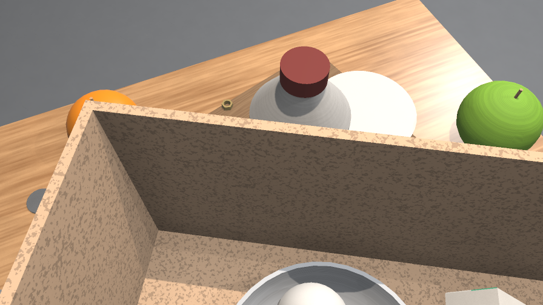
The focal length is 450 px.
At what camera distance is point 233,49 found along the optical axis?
1415 millimetres

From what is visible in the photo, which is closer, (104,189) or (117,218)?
(104,189)

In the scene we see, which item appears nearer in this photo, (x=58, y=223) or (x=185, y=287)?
(x=58, y=223)

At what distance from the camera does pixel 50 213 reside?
0.207 metres

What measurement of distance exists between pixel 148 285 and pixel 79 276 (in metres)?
0.118

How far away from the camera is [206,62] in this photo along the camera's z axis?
0.482 metres

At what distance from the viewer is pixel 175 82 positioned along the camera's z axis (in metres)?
0.467

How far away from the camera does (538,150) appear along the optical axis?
1.400 feet

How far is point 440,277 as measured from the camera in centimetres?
36.0

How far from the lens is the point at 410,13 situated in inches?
20.57

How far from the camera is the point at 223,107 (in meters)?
0.446

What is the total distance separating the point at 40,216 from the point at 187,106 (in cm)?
25.8

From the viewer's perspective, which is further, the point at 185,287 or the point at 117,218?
the point at 185,287

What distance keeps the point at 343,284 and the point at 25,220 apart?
0.270 m

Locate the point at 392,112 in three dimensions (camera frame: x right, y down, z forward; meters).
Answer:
(0.118, -0.039, 0.443)

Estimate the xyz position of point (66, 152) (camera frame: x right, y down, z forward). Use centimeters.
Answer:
(-10.0, 0.0, 22.2)

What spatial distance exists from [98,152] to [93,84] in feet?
3.897
